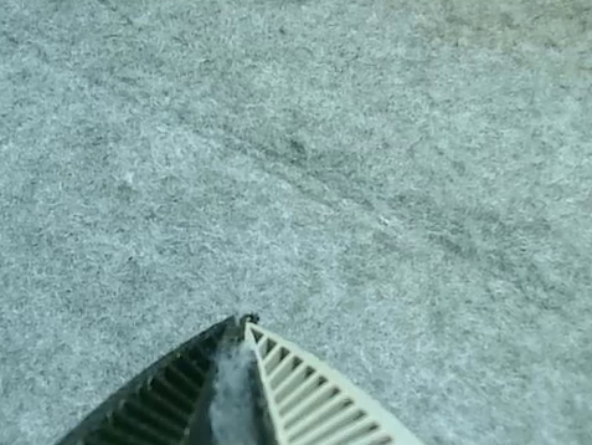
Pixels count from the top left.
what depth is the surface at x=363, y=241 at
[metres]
Approx. 0.186 metres.

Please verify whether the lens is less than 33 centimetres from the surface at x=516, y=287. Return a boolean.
True

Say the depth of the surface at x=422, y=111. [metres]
Approx. 0.203 metres.

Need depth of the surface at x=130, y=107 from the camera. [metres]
Approx. 0.205 metres.

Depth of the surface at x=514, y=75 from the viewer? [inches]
Approx. 8.2 inches.

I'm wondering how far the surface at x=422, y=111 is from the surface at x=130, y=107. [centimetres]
Approx. 10.5 centimetres.

